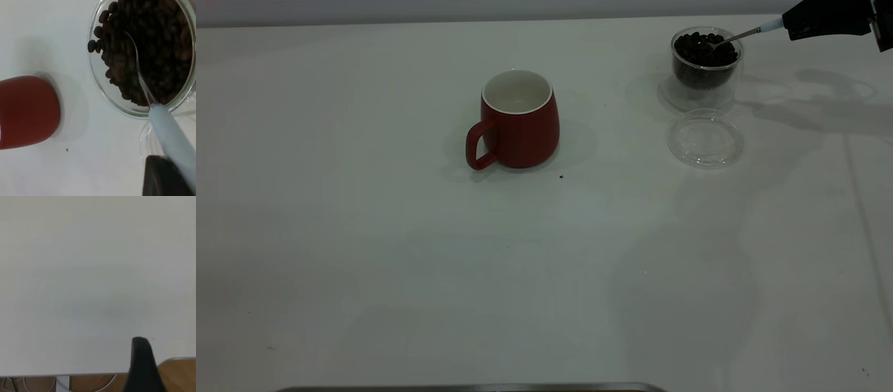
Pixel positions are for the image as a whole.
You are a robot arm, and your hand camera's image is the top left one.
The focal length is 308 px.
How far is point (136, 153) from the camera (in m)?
0.312
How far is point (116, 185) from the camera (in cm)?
34.4
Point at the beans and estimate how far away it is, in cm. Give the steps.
Pixel: (151, 40)
Edges: (112, 2), (179, 91)
Span in pixels = sqrt((179 - 112)^2 + (91 - 2)^2) = 111 px
Real span: about 7.5 cm
Distance = focal length * real span / span in pixels = 308 * 7.5 / 111 = 20.8 cm
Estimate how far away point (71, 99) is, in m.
0.384
